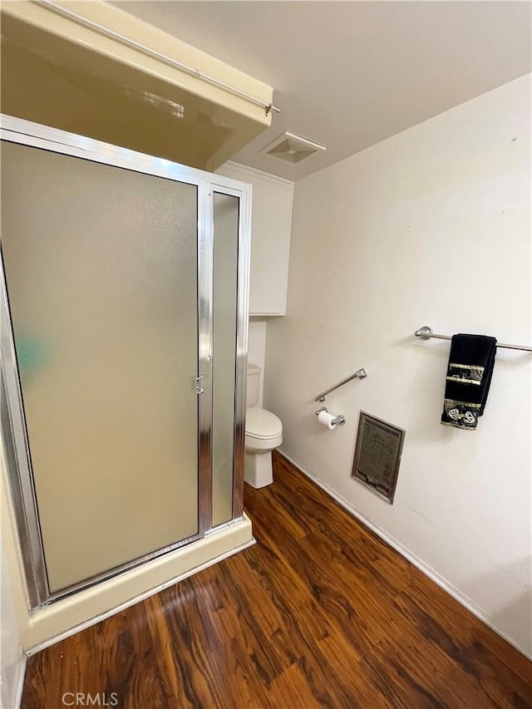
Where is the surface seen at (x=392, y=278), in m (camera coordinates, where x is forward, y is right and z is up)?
(1.69, 0.73, 0.44)

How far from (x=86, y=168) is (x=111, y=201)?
0.40ft

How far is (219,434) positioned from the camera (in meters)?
1.59

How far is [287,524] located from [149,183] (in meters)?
2.01

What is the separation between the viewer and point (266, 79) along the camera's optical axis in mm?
1277

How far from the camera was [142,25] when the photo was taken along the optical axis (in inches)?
41.0

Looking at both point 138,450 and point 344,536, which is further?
point 344,536

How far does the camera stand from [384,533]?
6.00 ft

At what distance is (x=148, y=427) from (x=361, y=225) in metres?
1.69

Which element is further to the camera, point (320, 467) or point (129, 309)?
point (320, 467)

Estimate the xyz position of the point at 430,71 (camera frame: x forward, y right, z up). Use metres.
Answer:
(1.17, 0.66, 1.13)

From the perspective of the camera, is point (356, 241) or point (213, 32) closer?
point (213, 32)

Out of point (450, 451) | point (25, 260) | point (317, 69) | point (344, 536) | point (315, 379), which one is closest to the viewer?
point (25, 260)

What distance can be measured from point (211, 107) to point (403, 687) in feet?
8.16

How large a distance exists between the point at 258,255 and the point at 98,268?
1.41m

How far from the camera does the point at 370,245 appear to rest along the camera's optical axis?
5.90 feet

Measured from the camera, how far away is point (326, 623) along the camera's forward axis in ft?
4.38

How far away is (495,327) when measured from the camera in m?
1.30

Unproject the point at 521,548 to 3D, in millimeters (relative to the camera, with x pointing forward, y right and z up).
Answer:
(1266, 1103, -839)

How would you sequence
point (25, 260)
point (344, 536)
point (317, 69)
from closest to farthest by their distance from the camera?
point (25, 260) → point (317, 69) → point (344, 536)

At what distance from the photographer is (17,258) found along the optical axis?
0.99 metres

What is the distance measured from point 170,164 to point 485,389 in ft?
5.37

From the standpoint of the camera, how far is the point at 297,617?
1.35 metres
